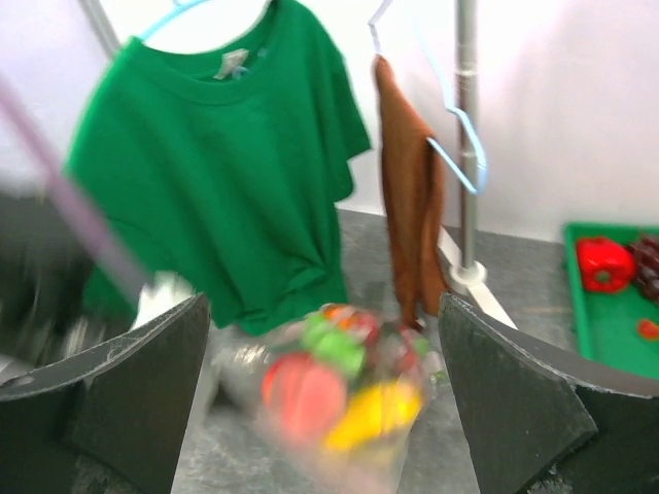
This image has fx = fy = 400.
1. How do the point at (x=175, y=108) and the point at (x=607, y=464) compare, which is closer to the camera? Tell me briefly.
The point at (x=607, y=464), by the look of it.
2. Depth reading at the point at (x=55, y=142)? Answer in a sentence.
That's 31.0 in.
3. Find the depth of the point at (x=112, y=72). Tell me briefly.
About 12.9 in.
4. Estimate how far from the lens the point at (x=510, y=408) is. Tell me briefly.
Maybe 3.6 in.
